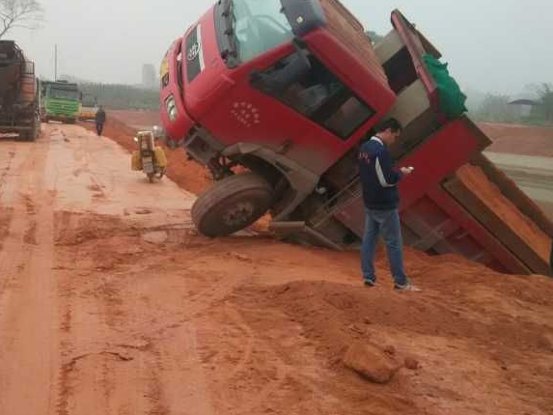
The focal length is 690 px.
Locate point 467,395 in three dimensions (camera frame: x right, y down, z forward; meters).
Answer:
(1.22, 1.21, 4.61)

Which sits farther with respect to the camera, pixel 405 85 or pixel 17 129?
pixel 17 129

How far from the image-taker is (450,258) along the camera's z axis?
26.9ft

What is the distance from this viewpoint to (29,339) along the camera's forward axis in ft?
16.1

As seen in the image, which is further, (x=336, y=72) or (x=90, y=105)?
(x=90, y=105)

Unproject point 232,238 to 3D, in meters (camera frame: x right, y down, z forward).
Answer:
(-0.56, 0.39, 8.51)

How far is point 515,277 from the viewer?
308 inches

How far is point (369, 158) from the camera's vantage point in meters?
6.58

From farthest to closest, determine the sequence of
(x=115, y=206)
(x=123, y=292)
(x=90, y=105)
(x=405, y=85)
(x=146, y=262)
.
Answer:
1. (x=90, y=105)
2. (x=115, y=206)
3. (x=405, y=85)
4. (x=146, y=262)
5. (x=123, y=292)

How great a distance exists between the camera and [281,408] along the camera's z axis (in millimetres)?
4134

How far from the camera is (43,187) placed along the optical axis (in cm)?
1210

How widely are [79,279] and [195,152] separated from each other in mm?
2241

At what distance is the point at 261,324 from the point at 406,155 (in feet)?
10.5

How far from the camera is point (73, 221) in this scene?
925cm

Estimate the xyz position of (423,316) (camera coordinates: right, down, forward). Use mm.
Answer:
(1209, 906, 5928)

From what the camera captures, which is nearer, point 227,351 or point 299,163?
point 227,351

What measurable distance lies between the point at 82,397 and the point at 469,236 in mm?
5579

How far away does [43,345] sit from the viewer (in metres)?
4.82

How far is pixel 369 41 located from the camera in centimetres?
912

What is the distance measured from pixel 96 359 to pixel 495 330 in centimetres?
332

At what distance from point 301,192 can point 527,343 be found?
306 centimetres

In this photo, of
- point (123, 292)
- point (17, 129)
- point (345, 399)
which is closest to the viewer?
point (345, 399)

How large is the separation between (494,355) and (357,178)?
3123 millimetres
